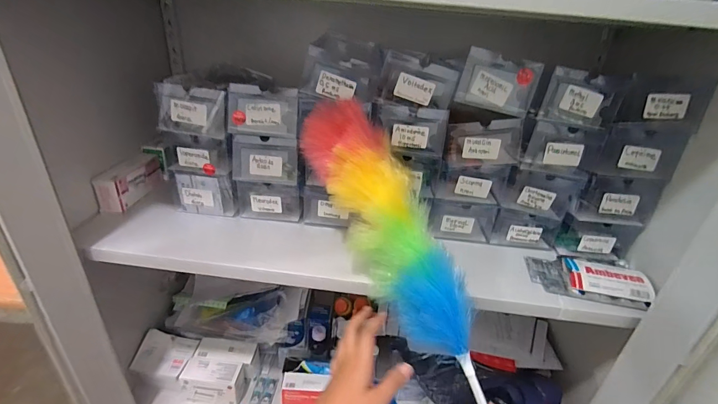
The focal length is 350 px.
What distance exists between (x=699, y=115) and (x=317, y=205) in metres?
0.527

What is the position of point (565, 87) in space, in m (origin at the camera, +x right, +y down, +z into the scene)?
(0.264, -0.146, 0.444)

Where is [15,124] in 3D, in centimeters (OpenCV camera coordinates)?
(-35.9, -8.1, 36.4)

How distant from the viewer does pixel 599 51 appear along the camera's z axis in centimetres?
63.7

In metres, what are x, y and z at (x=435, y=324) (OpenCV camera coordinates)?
(0.091, 0.144, 0.412)

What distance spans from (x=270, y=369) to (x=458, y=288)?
0.498m

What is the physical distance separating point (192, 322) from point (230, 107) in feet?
1.563

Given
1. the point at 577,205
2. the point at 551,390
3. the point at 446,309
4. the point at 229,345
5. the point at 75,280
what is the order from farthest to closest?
the point at 229,345 > the point at 551,390 > the point at 577,205 > the point at 75,280 > the point at 446,309

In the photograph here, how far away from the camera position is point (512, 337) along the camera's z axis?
0.710m

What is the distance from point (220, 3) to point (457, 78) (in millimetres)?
533

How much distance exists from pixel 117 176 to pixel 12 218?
161 millimetres

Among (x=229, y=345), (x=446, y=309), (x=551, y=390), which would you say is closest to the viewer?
(x=446, y=309)

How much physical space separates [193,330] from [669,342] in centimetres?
77.9

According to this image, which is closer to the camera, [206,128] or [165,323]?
[206,128]

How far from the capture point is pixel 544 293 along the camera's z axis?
48.3 centimetres

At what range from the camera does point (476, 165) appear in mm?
503

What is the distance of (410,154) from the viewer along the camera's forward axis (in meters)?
0.503

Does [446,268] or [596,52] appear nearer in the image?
[446,268]

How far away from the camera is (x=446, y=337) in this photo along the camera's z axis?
40.9 cm

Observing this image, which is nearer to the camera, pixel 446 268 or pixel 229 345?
pixel 446 268

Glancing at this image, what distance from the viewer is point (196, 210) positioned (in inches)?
22.37

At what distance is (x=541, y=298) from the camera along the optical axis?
479mm

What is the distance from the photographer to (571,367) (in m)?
0.643
